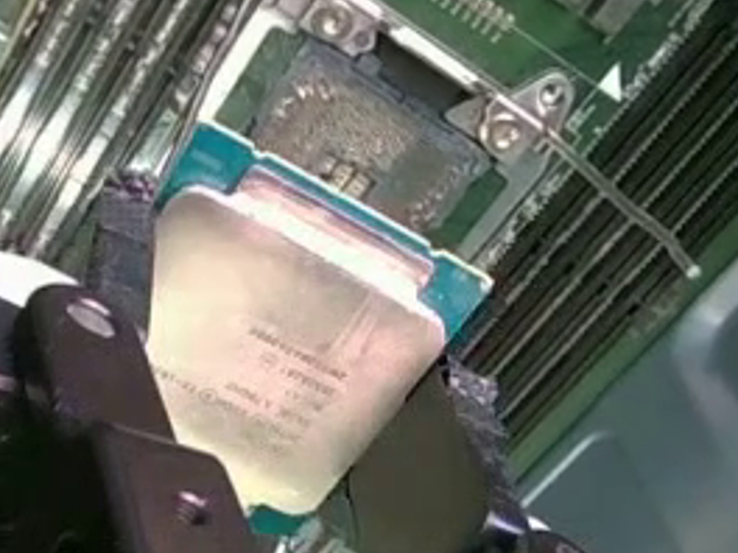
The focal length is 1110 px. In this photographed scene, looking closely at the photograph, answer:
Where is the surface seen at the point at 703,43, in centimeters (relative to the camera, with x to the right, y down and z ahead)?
(7.0, -4.9, 25.8)

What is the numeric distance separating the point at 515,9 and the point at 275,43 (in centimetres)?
5.2

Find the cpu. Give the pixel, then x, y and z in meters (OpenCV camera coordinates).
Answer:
[289,339], at (-0.011, 0.008, 0.147)

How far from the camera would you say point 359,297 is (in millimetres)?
146

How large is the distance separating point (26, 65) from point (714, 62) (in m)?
0.151

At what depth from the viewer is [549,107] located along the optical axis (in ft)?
0.860

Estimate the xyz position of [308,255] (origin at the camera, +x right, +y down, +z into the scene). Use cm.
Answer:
(-0.8, -0.3, 14.3)

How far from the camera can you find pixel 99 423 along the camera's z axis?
89 mm

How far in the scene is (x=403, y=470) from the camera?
147 millimetres

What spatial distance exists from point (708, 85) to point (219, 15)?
108mm

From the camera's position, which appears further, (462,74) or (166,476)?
(462,74)

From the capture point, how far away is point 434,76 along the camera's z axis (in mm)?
257

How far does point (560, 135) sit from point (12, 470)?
19.0 cm

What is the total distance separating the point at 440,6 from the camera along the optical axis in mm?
252

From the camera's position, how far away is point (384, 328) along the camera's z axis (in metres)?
0.148

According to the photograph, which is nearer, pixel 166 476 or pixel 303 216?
pixel 166 476

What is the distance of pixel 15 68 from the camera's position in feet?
0.812

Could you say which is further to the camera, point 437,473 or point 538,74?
point 538,74
